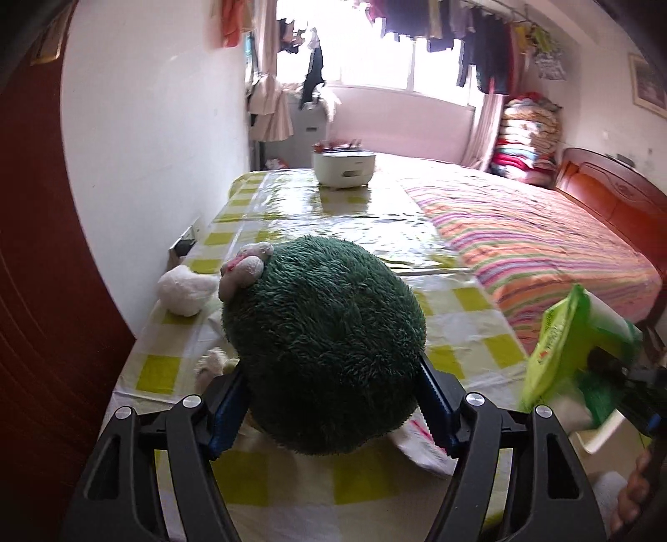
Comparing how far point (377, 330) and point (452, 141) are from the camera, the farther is point (452, 141).
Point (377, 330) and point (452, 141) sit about 312.3 cm from each other.
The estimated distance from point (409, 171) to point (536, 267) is 80.4 cm.
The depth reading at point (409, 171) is 108.9 cm.
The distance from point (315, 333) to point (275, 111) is 186.1 cm.
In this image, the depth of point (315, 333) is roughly 9.0 cm.
